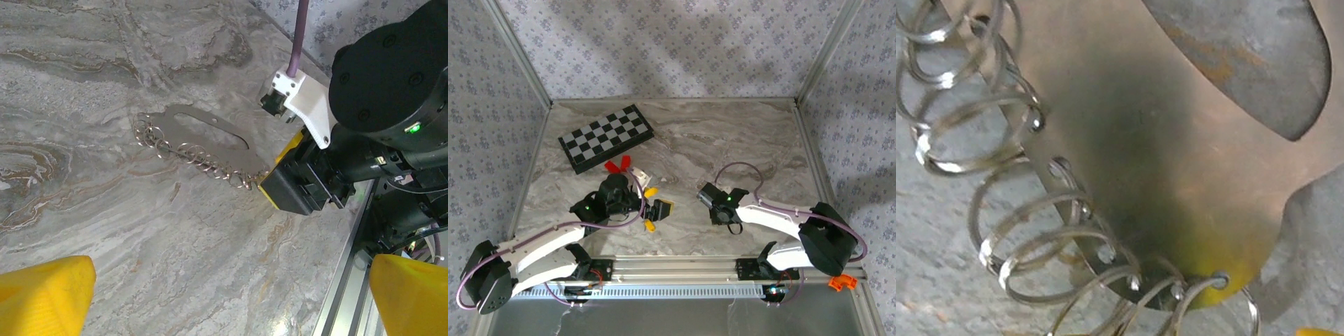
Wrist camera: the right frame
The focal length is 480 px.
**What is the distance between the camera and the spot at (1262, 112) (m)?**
0.099m

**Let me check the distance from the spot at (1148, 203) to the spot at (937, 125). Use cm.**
4.5cm

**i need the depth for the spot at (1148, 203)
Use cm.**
10.2cm

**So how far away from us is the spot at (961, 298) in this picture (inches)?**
4.2in

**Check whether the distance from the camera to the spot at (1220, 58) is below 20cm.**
Yes

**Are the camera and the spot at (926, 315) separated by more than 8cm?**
Yes

